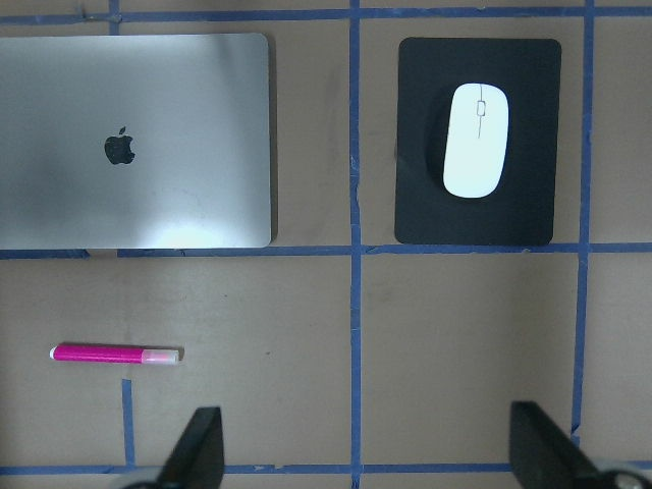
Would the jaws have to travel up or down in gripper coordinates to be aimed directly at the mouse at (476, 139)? up
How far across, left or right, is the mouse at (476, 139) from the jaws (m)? 0.133 metres to the right
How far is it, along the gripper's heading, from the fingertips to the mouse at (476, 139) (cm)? 32.3 centimetres
